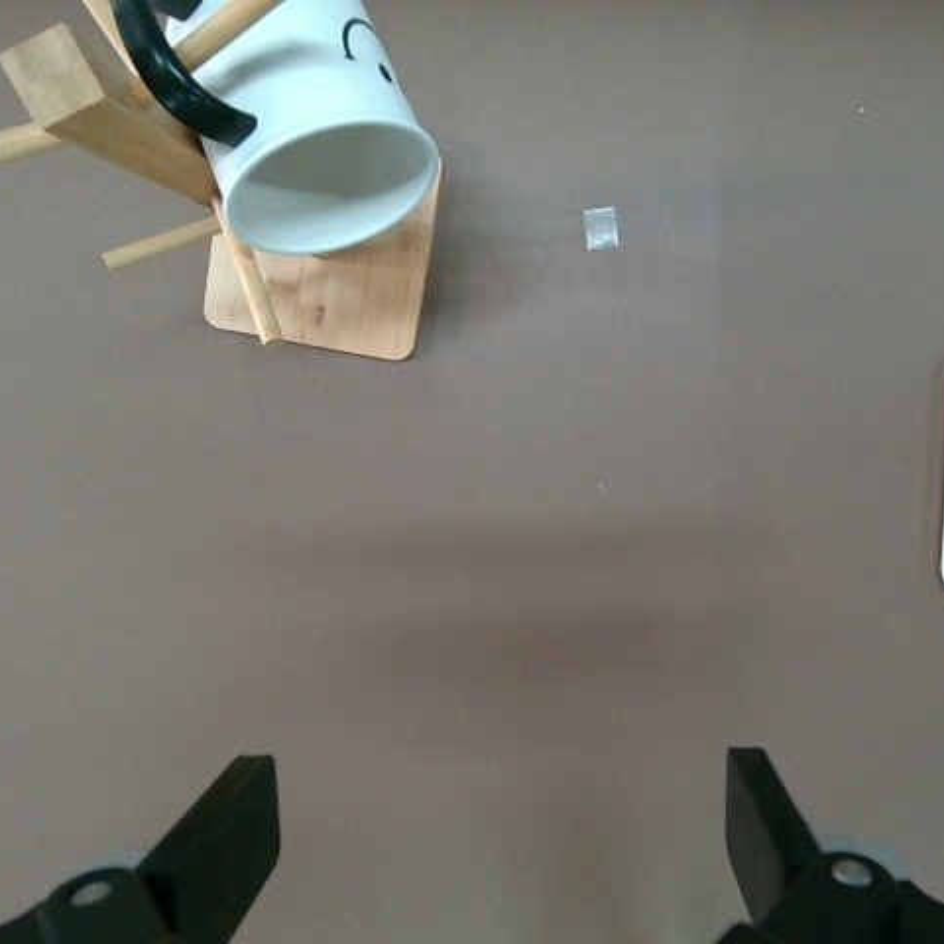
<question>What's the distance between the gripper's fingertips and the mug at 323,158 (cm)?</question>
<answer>30.9 cm</answer>
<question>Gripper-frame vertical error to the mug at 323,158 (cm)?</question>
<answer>up 19.8 cm</answer>
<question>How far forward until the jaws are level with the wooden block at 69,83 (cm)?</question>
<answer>10.0 cm</answer>
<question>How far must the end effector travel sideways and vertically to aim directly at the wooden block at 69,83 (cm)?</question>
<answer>left 14.9 cm and up 18.5 cm</answer>
